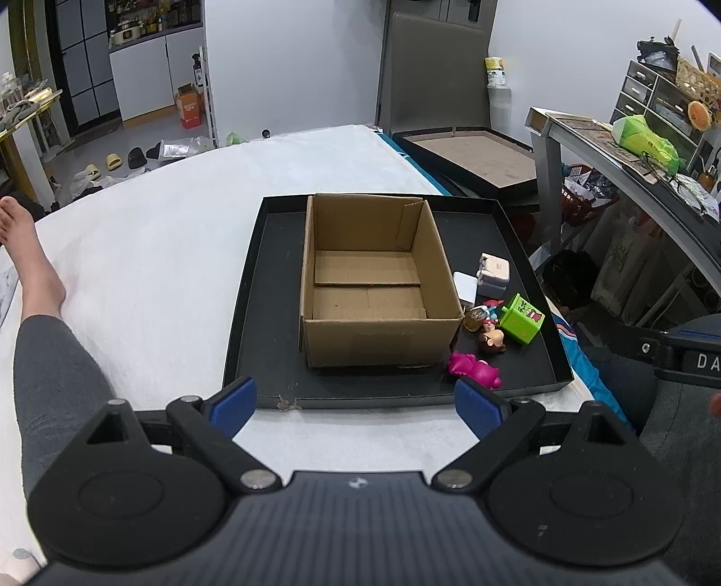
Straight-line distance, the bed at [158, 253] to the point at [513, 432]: 555 mm.
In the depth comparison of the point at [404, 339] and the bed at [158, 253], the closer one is the point at [404, 339].
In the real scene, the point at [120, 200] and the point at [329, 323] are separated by 622 mm, point to point.
